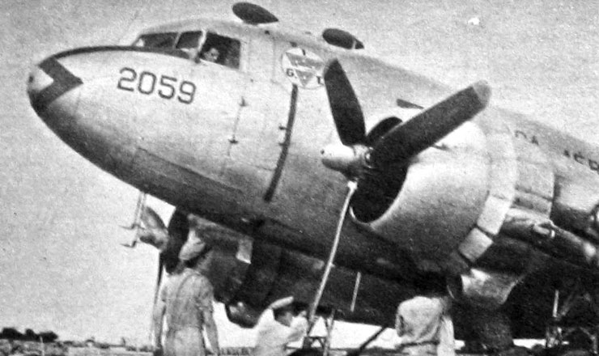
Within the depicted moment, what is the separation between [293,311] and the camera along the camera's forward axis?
9.56 metres

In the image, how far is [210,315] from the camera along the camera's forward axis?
750cm

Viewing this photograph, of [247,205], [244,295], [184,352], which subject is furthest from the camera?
[244,295]

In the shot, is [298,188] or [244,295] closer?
[298,188]

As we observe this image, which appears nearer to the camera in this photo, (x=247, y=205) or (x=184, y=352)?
(x=184, y=352)

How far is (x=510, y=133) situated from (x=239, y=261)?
13.4 ft

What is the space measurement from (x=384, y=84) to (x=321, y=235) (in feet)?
7.12

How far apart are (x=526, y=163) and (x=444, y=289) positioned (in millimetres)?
1930

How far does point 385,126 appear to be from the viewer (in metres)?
9.00

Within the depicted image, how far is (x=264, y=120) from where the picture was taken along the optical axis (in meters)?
8.87

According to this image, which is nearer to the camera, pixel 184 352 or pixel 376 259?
pixel 184 352

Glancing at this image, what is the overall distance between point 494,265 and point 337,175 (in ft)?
7.18

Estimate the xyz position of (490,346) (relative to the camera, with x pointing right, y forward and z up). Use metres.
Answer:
(2.53, 9.52, -2.24)

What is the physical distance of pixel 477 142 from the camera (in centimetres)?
869

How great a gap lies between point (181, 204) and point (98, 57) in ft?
6.75

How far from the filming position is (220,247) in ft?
32.6

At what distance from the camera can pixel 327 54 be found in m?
9.78

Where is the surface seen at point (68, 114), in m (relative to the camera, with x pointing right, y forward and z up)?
(-2.72, 8.45, 0.75)

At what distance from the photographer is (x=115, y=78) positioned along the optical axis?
8.59 m

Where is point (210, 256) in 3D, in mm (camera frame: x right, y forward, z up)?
(-1182, 9570, -1053)

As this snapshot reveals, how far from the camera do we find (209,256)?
930 cm

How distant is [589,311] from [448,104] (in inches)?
159

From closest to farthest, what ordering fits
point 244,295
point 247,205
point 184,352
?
point 184,352 < point 247,205 < point 244,295
